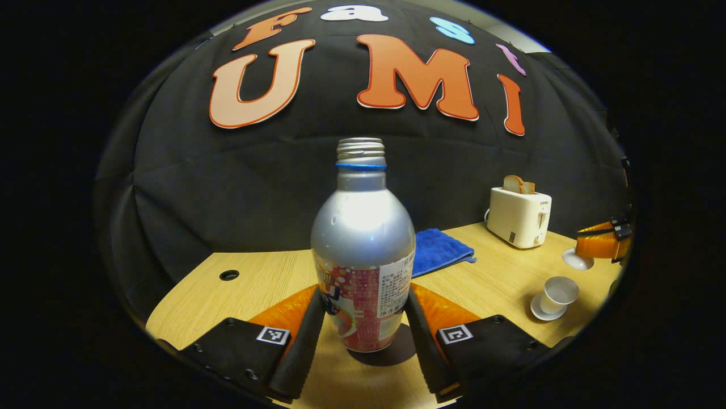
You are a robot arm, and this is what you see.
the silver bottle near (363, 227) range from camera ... 8.2 cm
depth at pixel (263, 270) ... 30.4 cm
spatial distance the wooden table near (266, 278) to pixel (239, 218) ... 20.1 cm
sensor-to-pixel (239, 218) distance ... 37.8 cm
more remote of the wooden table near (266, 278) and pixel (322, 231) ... the wooden table near (266, 278)
